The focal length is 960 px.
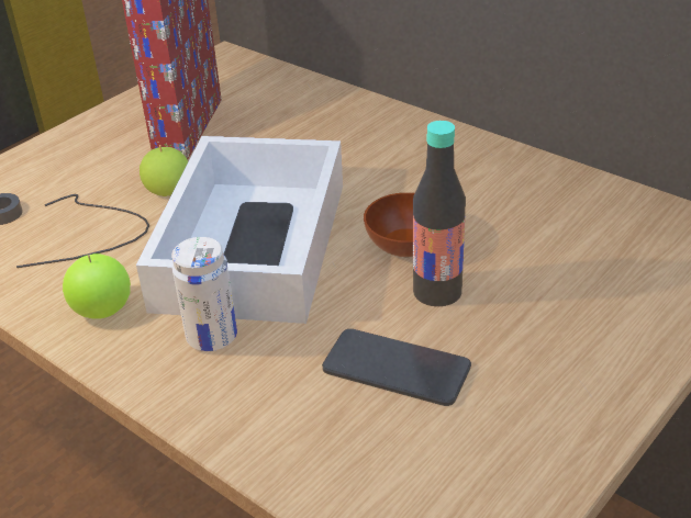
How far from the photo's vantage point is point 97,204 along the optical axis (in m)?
1.379

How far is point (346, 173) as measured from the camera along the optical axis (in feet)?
4.641

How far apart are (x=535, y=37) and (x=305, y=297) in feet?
1.697

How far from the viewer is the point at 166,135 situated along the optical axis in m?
1.439

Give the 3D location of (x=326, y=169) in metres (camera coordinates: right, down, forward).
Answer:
(-0.025, -0.119, 1.286)

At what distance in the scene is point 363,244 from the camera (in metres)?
1.276

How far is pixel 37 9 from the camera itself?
8.572ft

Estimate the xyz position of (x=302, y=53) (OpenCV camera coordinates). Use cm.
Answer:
(-7.4, -35.7, 167.6)

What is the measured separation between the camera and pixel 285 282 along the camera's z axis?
3.674 ft

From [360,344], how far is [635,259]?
1.248 ft

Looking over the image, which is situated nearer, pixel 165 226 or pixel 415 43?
pixel 165 226

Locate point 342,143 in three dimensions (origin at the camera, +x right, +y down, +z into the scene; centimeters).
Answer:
(-0.5, -17.8, 148.4)

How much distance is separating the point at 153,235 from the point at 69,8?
68.31 inches

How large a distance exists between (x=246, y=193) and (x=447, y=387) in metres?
0.478

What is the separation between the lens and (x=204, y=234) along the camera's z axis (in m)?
1.304

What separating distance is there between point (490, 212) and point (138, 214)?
488 millimetres

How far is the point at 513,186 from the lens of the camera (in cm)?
137.0

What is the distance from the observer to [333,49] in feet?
5.325

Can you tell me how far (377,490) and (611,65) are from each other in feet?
2.229
